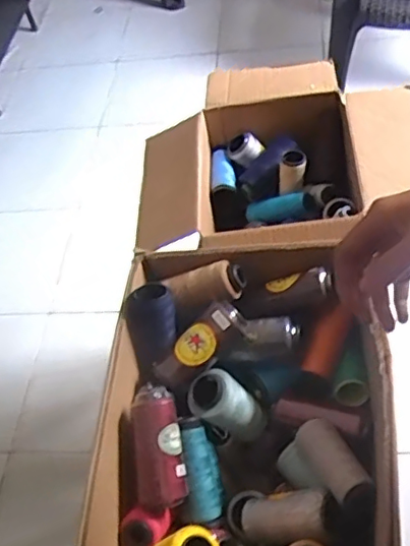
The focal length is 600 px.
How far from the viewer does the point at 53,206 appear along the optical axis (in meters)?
1.917

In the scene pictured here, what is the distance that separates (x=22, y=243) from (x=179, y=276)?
126.7 cm

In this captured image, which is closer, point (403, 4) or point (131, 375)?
point (131, 375)

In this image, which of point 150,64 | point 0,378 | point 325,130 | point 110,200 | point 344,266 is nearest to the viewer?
point 344,266

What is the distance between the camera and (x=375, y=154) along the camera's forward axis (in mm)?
869

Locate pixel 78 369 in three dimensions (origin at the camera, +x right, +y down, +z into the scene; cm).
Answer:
(-31.7, 24.4, 151.5)

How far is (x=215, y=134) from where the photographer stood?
989mm

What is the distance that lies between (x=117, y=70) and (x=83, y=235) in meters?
0.726

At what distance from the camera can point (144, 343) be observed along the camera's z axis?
670 millimetres

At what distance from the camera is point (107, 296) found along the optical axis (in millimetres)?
1891

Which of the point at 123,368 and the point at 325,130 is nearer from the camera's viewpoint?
the point at 123,368

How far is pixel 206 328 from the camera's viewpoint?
0.662 metres

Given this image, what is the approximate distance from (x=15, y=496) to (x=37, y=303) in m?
0.615

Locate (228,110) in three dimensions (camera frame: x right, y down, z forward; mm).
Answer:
(38, -260, 976)

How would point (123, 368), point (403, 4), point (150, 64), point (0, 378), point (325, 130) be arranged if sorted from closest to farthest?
point (123, 368) → point (325, 130) → point (0, 378) → point (403, 4) → point (150, 64)

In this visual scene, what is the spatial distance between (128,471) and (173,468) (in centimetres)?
7.2

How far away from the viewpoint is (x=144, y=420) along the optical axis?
609 mm

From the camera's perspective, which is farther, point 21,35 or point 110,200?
point 21,35

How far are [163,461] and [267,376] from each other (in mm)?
174

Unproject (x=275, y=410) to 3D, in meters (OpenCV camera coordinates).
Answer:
(0.082, 0.160, 0.690)

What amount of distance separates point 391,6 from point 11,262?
1.344 meters

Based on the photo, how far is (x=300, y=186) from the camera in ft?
3.154

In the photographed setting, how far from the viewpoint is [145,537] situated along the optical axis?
584 mm
